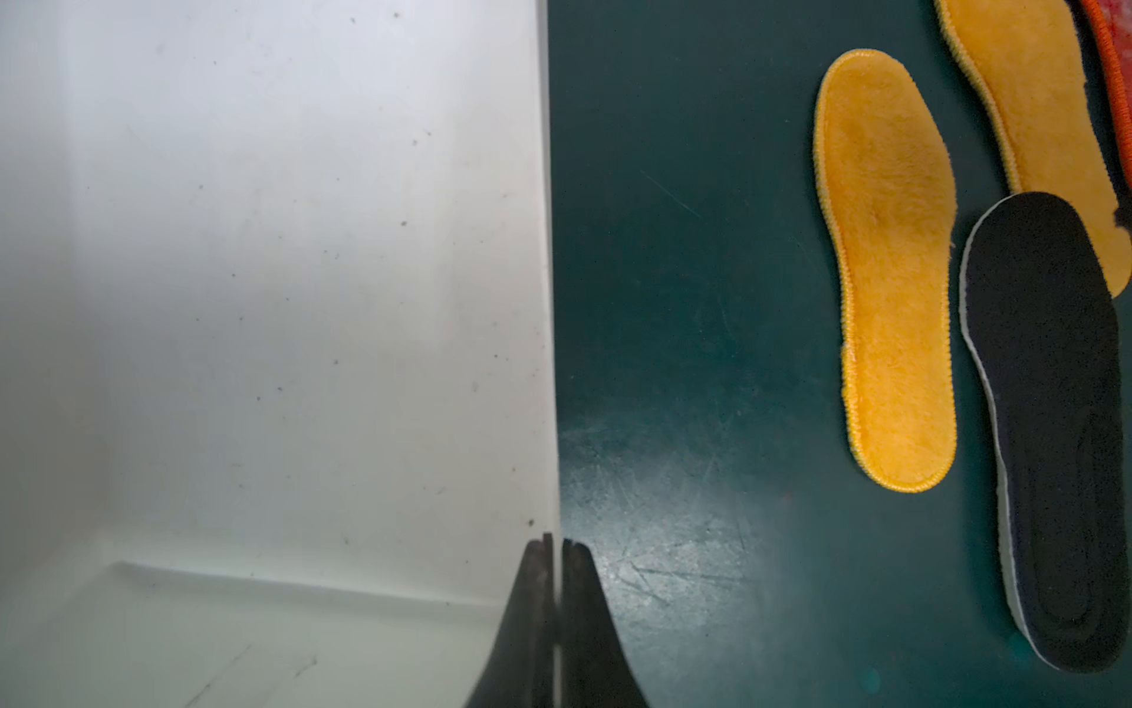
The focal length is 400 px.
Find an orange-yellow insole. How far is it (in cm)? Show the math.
Pixel: (882, 166)
Opposite edges: (869, 50), (923, 489)
Apparent span = sqrt((923 - 869)^2 + (489 - 50)^2) = 442 px
Physical span: about 23.8 cm
Distance = focal length * physical span / apparent span = 400 * 23.8 / 442 = 21.5 cm
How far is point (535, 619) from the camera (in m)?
0.069
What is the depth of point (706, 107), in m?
0.230
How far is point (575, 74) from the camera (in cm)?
22.9
